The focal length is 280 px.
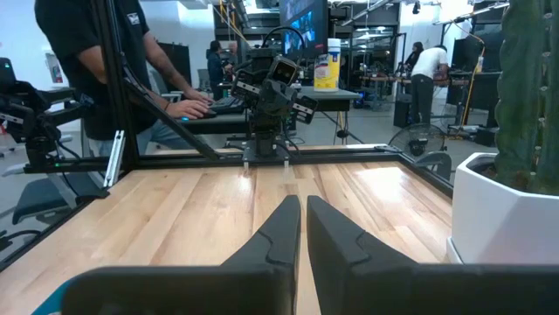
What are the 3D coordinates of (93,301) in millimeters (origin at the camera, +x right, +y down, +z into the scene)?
(-23, 18, 36)

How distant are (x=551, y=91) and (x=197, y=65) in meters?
5.402

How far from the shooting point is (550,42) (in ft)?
0.818

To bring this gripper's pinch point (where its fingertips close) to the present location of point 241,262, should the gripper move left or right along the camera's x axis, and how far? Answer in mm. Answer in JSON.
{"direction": "left", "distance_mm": 18}

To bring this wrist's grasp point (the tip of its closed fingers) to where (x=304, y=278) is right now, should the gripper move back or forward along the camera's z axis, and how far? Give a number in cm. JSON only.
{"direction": "forward", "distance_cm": 24.6}

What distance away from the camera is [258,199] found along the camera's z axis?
22.69 inches

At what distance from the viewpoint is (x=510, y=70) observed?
0.289m

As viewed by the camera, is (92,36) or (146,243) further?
(92,36)

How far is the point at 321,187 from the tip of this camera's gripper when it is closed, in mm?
521

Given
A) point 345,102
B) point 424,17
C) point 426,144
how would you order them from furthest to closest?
point 424,17
point 426,144
point 345,102

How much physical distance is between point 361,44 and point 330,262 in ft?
19.118

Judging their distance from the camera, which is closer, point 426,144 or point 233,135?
point 233,135

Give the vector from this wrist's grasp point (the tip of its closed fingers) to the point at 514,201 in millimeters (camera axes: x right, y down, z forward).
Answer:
(212, 20, 153)

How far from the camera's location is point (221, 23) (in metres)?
5.015

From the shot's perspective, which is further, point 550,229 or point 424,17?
point 424,17

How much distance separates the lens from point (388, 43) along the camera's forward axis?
203.47 inches

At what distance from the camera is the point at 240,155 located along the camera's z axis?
809 mm

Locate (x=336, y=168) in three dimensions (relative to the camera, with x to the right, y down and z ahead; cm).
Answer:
(15.4, 2.2, 73.4)

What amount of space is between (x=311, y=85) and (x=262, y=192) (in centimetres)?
94.6

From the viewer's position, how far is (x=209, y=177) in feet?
2.299

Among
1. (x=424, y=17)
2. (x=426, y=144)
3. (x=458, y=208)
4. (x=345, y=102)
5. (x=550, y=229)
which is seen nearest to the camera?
(x=550, y=229)

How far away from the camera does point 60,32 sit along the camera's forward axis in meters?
0.789

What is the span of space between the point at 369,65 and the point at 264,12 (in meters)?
2.120

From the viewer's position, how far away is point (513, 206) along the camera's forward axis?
26.5cm

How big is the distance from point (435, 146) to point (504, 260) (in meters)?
3.135

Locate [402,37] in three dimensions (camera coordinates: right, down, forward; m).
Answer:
(2.274, -2.225, 5.113)

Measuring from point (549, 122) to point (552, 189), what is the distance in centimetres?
6.8
